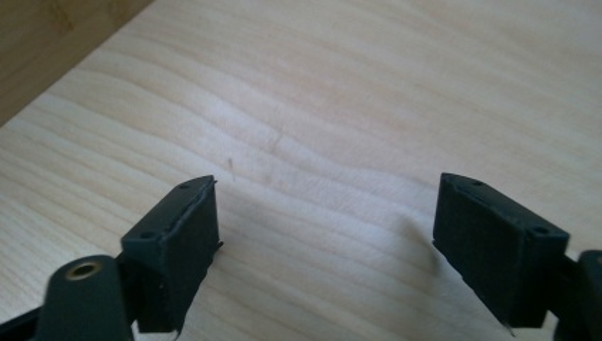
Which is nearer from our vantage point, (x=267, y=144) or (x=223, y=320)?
(x=223, y=320)

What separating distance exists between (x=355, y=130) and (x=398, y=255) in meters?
0.052

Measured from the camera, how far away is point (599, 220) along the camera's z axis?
112mm

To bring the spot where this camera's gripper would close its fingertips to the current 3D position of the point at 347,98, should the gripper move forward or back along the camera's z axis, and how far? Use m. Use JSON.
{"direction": "forward", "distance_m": 0.023}

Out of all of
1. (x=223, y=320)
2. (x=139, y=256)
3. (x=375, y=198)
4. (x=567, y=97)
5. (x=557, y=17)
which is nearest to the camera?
(x=139, y=256)

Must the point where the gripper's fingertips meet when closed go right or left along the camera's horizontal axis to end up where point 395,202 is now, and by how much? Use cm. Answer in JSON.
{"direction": "right", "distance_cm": 2.6}

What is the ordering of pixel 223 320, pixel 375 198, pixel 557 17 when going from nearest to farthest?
1. pixel 223 320
2. pixel 375 198
3. pixel 557 17

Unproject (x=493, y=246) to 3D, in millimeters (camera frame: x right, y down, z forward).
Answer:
(43, 17, 68)

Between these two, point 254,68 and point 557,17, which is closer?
point 254,68

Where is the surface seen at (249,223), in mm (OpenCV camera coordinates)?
(-18, 19, 108)

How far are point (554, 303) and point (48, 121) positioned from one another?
0.171 meters

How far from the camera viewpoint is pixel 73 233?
104 mm

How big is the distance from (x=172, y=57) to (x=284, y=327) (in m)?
0.124

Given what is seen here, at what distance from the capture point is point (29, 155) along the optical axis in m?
0.117

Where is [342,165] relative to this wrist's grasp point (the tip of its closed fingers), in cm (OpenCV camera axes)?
(0.8, -0.8, 0.7)

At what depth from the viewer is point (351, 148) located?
0.123 metres

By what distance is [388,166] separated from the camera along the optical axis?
0.120 meters

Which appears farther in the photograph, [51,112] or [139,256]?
[51,112]

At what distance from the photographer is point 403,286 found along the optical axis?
9.9cm

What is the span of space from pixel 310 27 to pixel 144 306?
142 millimetres

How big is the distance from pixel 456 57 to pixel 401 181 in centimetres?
7.7

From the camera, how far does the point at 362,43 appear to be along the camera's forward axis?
15.1 cm

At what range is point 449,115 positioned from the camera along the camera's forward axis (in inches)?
5.21

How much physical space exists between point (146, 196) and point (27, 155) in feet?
0.168

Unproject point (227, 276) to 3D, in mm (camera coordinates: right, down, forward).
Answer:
(-23, 34, 99)

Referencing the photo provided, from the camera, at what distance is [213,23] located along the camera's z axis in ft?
0.508

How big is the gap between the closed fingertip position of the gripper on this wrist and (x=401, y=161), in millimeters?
33
